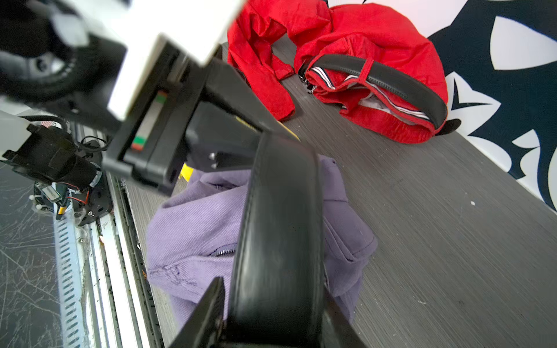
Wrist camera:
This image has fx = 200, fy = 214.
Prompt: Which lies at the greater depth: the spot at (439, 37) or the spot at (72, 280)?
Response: the spot at (439, 37)

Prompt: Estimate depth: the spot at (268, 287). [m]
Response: 0.072 m

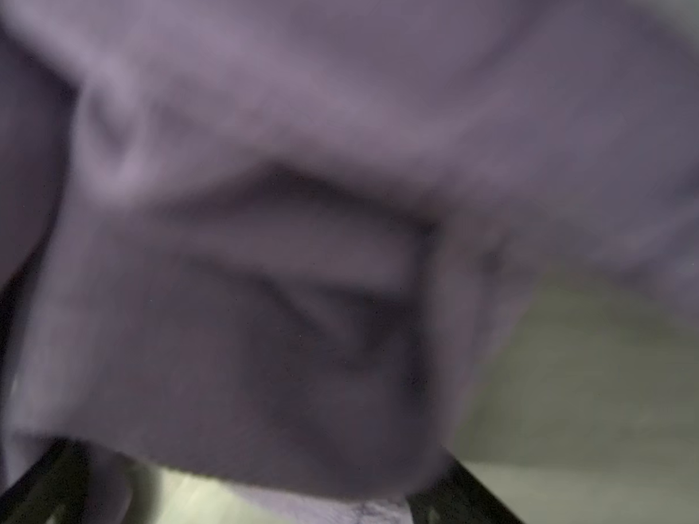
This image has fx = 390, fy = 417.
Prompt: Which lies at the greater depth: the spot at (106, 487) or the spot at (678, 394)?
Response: the spot at (678, 394)

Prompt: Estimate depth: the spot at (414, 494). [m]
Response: 0.101 m

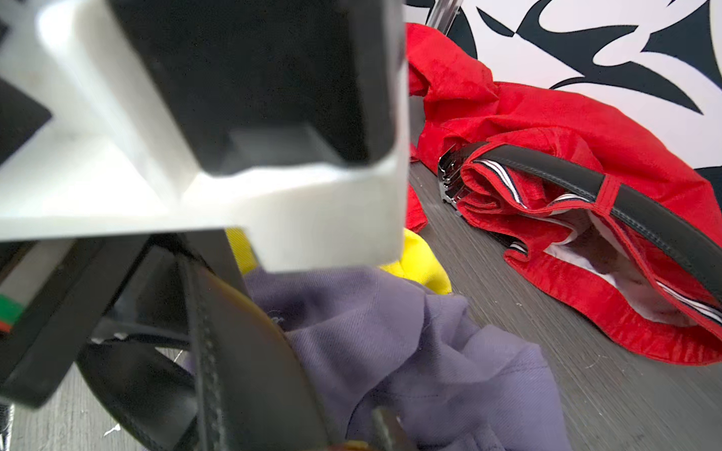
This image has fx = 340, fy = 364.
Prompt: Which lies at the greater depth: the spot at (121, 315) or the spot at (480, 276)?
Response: the spot at (480, 276)

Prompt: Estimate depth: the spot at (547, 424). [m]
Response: 0.246 m

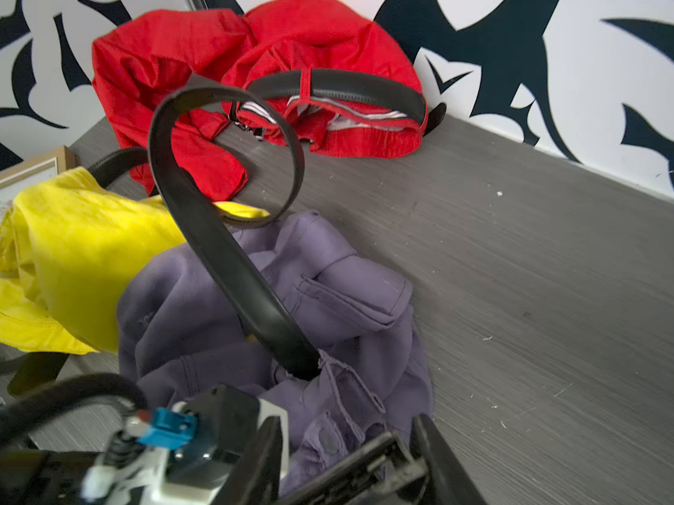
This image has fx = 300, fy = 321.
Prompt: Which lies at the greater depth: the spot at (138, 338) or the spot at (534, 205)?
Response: the spot at (534, 205)

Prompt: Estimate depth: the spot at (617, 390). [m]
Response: 0.316 m

